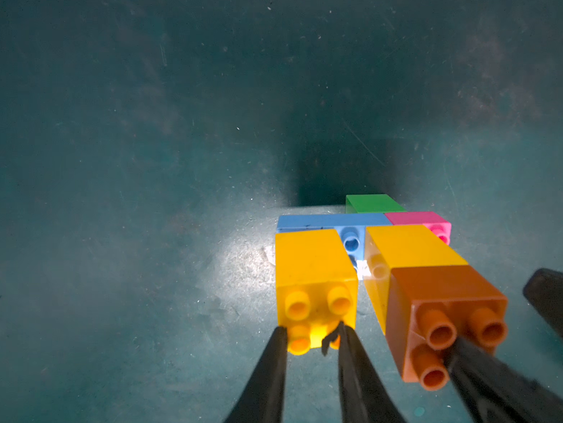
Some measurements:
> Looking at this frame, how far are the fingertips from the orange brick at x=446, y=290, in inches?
2.1 inches.
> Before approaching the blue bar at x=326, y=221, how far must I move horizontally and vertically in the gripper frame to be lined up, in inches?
0.3 inches to the right, 0.9 inches up.
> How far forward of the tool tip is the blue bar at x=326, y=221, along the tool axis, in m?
0.052 metres.
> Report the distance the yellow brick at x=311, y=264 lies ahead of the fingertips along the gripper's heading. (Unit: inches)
0.7 inches.
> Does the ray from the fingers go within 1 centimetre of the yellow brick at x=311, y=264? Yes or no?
No.
